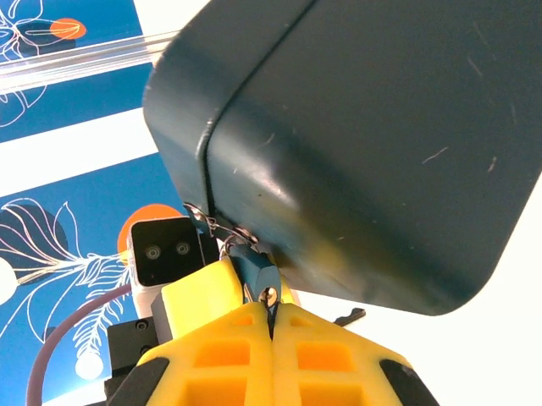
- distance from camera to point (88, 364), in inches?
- The depth is 25.6 inches.
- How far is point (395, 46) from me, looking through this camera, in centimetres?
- Maybe 6.6 centimetres.
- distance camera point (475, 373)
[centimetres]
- It's about 22.3 centimetres away.
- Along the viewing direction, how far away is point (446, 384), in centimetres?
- Point (446, 384) sits about 26.1 centimetres away.
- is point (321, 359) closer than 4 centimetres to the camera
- No
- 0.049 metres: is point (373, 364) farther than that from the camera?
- Yes
